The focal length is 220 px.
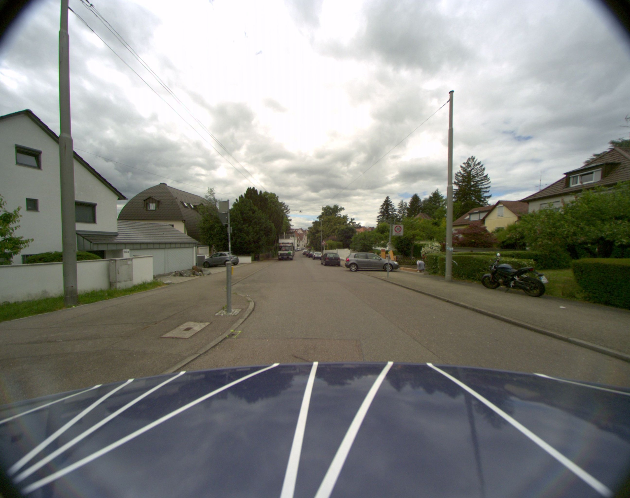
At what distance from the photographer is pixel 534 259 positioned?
1390 centimetres

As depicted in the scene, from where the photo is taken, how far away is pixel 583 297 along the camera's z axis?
6401 millimetres

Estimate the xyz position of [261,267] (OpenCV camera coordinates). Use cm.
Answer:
(-519, 149, 2099)

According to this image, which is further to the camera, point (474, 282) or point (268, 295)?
point (474, 282)

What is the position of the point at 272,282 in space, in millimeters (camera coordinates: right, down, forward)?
(-2229, 1584, 11202)

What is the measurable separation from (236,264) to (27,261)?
1381cm

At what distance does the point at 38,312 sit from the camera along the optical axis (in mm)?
5579

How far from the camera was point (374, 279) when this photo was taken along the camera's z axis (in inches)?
505

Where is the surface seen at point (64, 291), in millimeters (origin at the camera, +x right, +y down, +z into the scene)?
(-6627, 1042, 5819)

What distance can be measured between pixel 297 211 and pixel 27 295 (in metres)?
23.2

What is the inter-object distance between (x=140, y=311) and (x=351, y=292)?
669 centimetres

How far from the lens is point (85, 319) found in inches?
208

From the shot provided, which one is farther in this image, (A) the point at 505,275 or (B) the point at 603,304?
(A) the point at 505,275

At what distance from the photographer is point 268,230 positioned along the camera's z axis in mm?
30279

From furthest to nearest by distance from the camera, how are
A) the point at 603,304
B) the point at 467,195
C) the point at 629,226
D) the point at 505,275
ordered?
the point at 467,195 > the point at 629,226 > the point at 505,275 > the point at 603,304

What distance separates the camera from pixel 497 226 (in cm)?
3701

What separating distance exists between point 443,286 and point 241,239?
2368cm

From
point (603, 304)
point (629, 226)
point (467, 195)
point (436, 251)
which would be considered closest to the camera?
point (603, 304)

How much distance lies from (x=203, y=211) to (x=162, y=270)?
12103mm

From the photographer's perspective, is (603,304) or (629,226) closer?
(603,304)

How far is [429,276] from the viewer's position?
46.2 feet

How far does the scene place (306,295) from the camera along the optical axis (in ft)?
26.3

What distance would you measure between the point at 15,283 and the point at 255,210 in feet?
80.6
